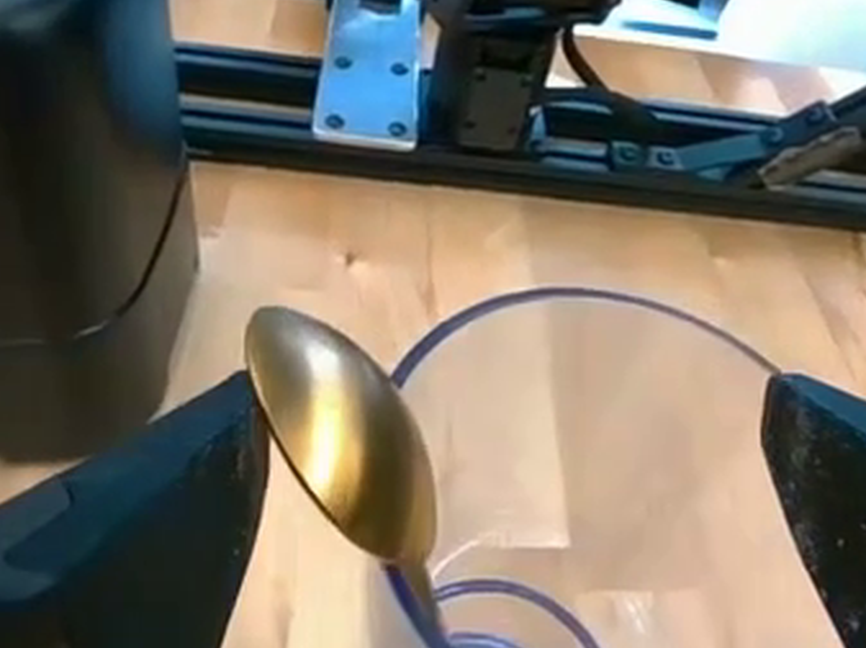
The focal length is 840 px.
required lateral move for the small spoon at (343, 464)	Left
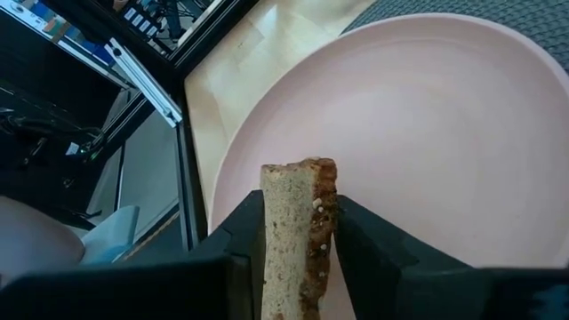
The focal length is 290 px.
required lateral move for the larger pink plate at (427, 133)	Right
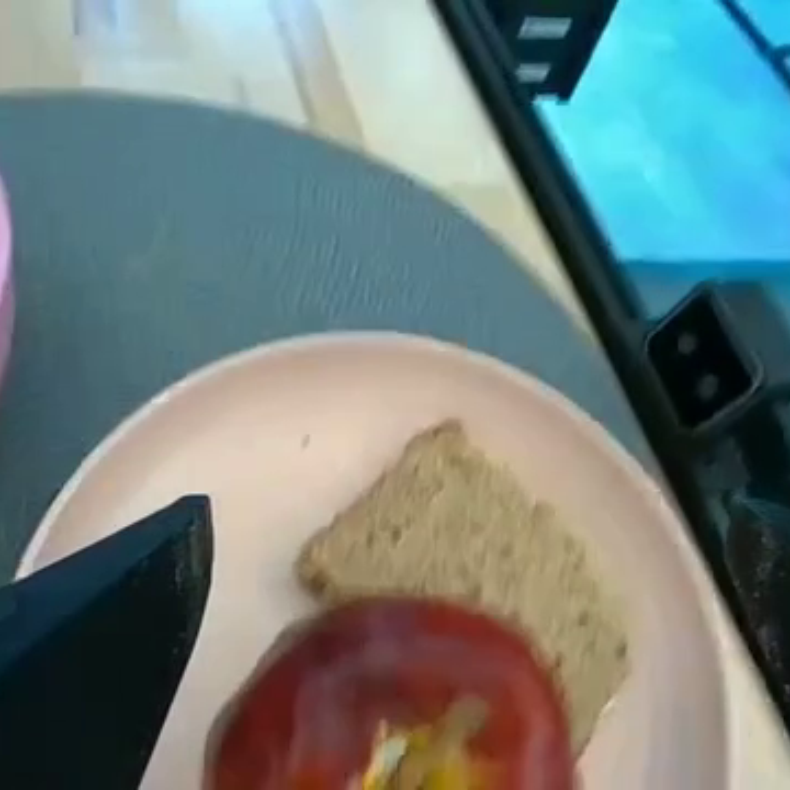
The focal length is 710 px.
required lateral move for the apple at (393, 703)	Left
